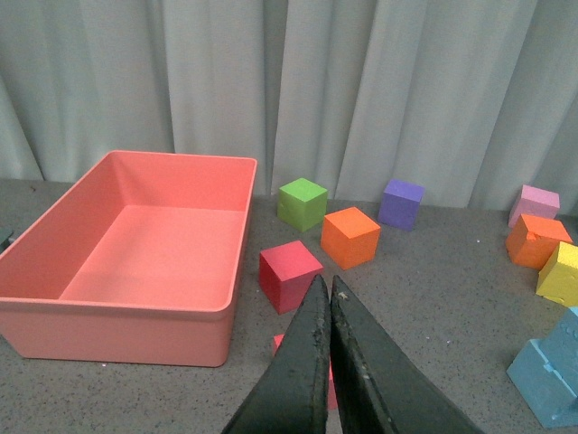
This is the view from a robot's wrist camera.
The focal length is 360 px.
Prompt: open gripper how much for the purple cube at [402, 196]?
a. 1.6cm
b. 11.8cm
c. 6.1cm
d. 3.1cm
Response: c

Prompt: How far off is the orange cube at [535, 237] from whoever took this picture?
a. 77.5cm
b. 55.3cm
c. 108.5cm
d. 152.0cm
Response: b

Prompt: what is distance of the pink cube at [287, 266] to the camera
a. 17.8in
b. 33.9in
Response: a

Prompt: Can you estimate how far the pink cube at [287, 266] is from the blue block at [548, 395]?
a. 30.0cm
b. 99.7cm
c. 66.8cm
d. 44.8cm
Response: a

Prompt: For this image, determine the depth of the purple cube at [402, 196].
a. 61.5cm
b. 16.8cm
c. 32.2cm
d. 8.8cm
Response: a

